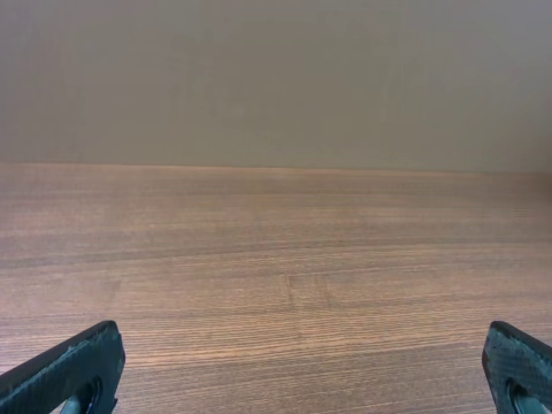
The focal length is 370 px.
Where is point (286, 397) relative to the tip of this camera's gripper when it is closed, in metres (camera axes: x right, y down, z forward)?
(0.001, 0.104, 0.174)

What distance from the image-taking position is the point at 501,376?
8.3cm

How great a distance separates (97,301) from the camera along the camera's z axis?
342 millimetres

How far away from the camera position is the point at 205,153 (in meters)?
0.603

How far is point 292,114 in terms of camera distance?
0.583 m

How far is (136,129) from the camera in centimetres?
57.2

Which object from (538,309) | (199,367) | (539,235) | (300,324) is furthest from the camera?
(539,235)

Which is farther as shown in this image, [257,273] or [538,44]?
[538,44]

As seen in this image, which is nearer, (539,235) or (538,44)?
(539,235)

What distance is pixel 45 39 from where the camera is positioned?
1.639 feet

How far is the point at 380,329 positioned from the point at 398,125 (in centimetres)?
39.2

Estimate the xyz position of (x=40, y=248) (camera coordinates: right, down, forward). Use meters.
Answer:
(-0.241, 0.043, 0.402)

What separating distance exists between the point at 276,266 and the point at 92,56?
0.376m

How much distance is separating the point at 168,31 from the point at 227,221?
0.871 feet

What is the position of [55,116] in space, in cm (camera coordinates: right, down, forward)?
(-31.0, -12.8, 55.1)

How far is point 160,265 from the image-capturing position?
15.38 inches

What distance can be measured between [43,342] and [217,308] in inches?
5.30

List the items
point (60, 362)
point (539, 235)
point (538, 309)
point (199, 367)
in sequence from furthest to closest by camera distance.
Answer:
point (539, 235) > point (538, 309) > point (199, 367) > point (60, 362)

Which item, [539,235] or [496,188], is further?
[496,188]

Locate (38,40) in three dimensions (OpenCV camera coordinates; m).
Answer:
(-0.302, -0.212, 0.499)

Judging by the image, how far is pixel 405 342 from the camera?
318 mm

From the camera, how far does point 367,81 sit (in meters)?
0.566

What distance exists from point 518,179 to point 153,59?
25.53 inches

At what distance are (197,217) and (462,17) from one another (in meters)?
0.478

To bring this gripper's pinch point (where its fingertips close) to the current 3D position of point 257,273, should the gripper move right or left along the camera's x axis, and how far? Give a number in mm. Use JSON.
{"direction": "left", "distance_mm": 26}

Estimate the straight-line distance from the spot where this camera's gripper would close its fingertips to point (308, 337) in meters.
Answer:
0.236

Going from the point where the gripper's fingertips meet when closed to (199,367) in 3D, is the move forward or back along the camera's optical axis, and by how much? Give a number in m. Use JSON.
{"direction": "forward", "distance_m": 0.192}
